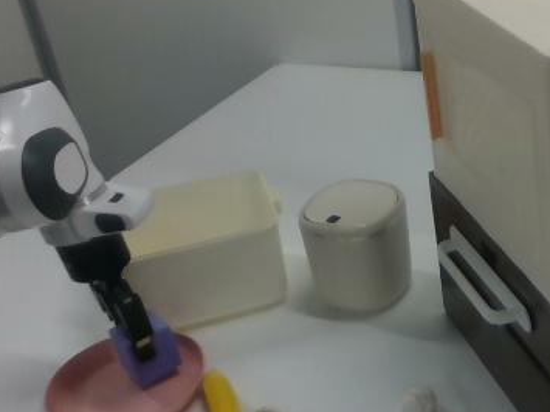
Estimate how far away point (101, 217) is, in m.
1.041
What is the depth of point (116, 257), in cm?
109.3
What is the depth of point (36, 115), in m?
0.974
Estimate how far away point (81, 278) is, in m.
1.087
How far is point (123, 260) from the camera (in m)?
1.102
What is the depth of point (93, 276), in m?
1.085
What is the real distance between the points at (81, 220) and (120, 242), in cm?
6.8
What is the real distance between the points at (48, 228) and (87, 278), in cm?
7.3
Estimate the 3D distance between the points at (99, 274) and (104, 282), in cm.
1.2
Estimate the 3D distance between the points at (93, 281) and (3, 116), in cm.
21.6
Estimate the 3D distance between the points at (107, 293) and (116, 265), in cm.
3.6
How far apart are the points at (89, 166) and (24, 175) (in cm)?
13.6
